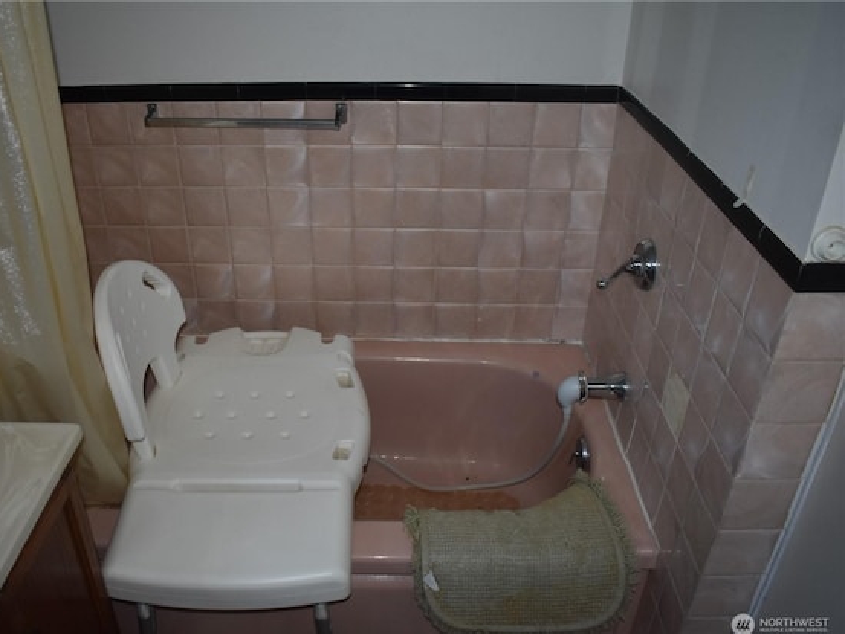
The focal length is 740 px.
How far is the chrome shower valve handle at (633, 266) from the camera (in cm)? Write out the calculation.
Edges: (599, 289), (652, 240)
Actual size ~ 13.0 cm
Apparent size = sqrt((652 - 599)**2 + (289 - 240)**2) = 72 px
Distance from the camera = focal length * actual size / apparent size = 740 * 13.0 / 72 = 133.6 cm
